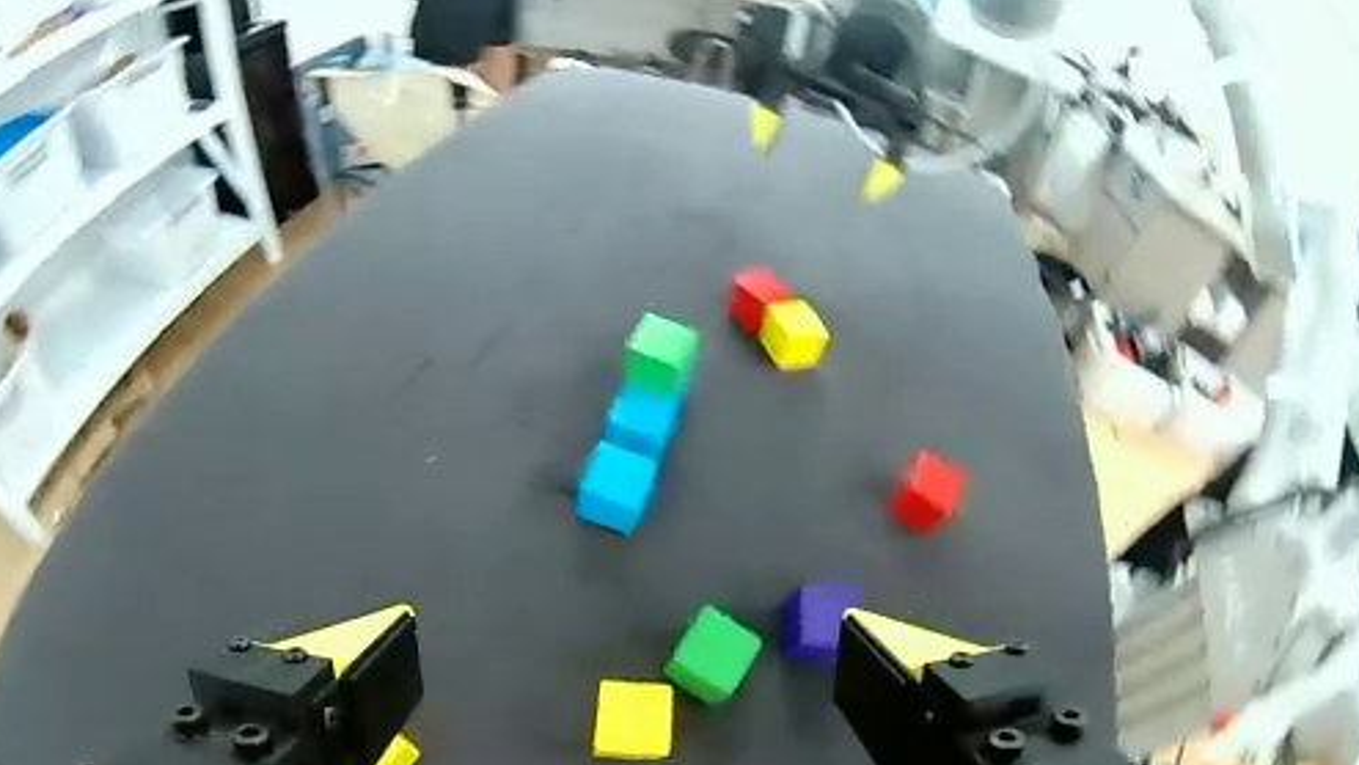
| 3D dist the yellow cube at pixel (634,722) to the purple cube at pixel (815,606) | 98 millimeters. |
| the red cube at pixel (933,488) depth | 293 millimeters. |
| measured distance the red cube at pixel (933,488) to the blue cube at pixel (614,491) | 180 millimeters. |
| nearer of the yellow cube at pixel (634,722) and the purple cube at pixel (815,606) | The yellow cube. |
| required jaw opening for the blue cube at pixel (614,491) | 34 millimeters. |
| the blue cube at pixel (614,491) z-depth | 280 millimeters. |
